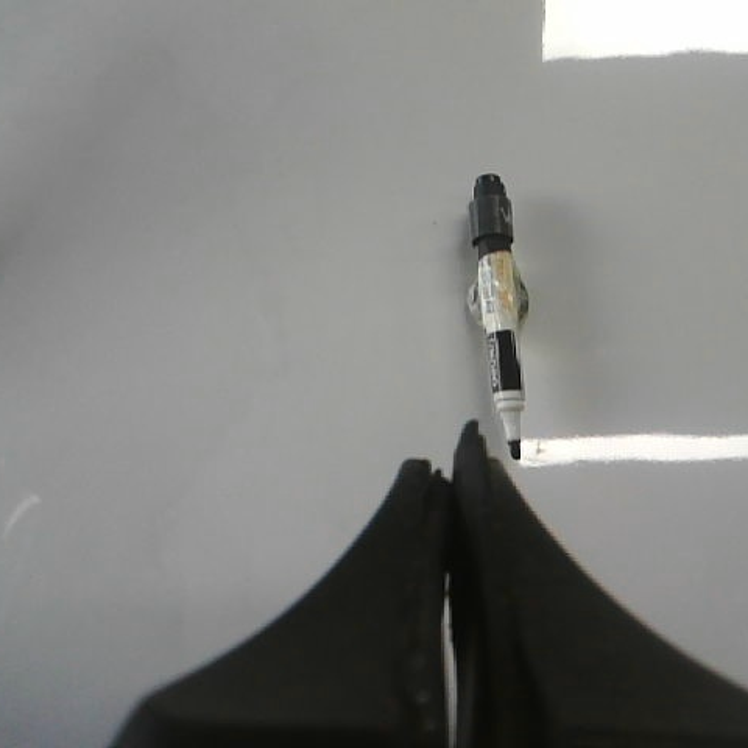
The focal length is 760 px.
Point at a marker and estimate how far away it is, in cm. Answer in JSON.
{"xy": [496, 320], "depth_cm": 34.9}
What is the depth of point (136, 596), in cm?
34.6
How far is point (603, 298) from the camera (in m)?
0.376
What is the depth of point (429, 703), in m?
0.063
